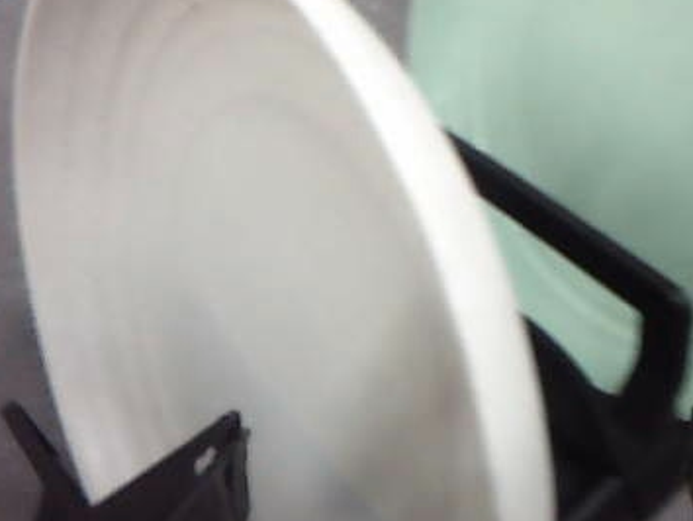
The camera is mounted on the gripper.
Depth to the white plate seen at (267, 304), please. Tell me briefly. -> 0.220 m, roughly.
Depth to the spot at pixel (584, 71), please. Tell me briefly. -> 0.291 m, roughly.
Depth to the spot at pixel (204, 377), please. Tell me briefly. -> 0.250 m, roughly.
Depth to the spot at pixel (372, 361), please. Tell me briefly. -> 0.192 m, roughly.
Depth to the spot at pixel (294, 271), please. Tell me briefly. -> 0.208 m, roughly.
